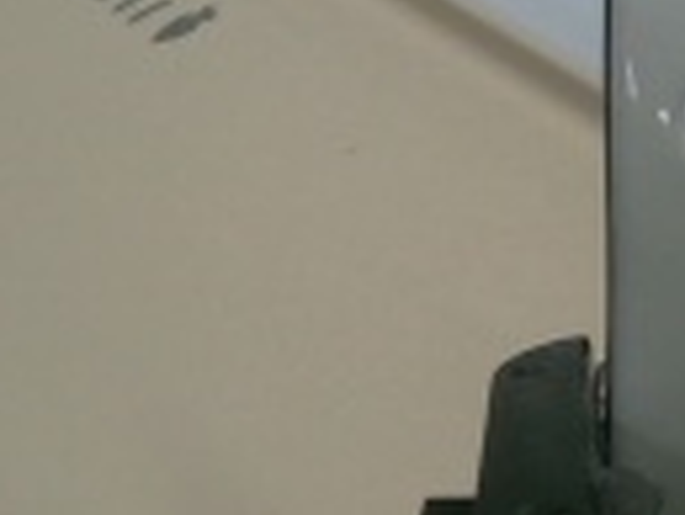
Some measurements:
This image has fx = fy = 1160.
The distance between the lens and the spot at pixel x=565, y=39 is 13in.
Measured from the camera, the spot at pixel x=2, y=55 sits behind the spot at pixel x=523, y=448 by 12in.
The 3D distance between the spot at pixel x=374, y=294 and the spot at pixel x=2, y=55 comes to 6in.
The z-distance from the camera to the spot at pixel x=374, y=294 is 12in.
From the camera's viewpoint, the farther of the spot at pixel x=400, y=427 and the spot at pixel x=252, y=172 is the spot at pixel x=252, y=172.
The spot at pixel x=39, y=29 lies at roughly 15in from the camera.
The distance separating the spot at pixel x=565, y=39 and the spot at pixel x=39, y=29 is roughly 6in.
